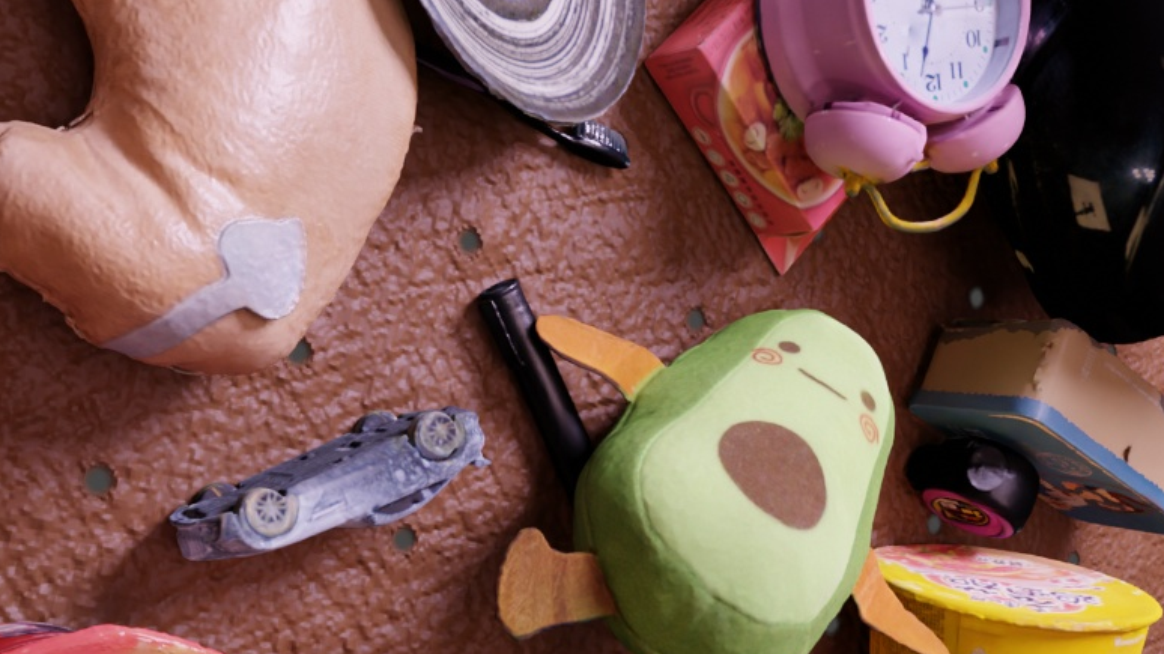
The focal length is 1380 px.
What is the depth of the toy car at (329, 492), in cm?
51.0
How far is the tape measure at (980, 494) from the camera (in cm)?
71.2
